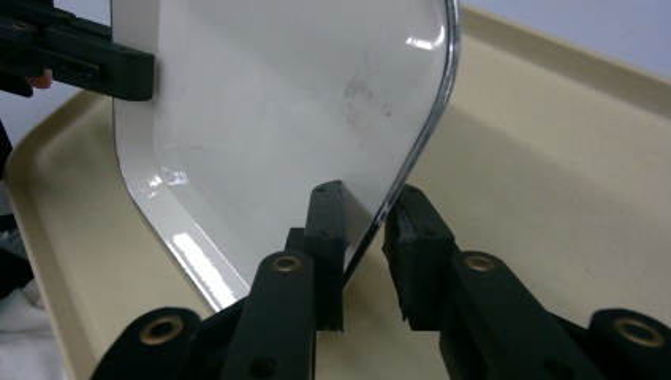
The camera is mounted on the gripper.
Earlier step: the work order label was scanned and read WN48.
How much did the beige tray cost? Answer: The photo doesn't show what the tray cost, so I can't tell.
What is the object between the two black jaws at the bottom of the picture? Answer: It is the dark rim of a shiny white tray or dish.
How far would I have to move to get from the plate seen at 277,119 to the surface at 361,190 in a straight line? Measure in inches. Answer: Roughly 1.9 inches.
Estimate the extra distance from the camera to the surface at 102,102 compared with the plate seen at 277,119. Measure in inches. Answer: I'd say 5.1 inches.
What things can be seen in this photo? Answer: A white dish with a dark rim, a beige tray, black gripper jaws, another black gripper at the upper left, and some white material at the lower left.
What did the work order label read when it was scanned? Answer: It read WN48.
